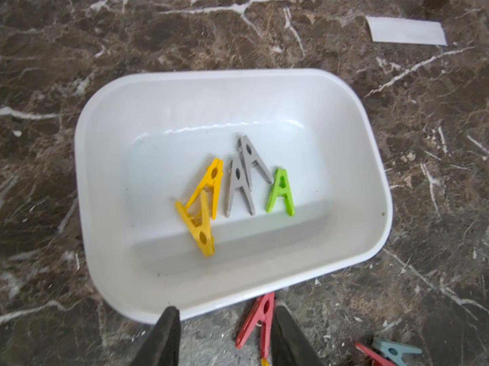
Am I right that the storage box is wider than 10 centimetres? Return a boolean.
true
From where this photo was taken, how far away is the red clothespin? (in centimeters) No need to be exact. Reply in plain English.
The distance between the lens and the red clothespin is 21 centimetres.
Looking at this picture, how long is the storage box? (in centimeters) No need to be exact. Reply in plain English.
The object referred to as the storage box is roughly 24 centimetres long.
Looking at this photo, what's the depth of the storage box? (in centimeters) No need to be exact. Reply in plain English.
Looking through the camera, the storage box is about 18 centimetres away.
